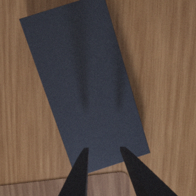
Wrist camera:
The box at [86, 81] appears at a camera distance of 5.7 inches.
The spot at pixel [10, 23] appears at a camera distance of 6.3 inches.
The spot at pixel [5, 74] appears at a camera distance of 6.5 inches.
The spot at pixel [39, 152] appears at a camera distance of 6.9 inches.
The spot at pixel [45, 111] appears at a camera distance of 6.7 inches.
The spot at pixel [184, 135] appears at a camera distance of 7.0 inches.
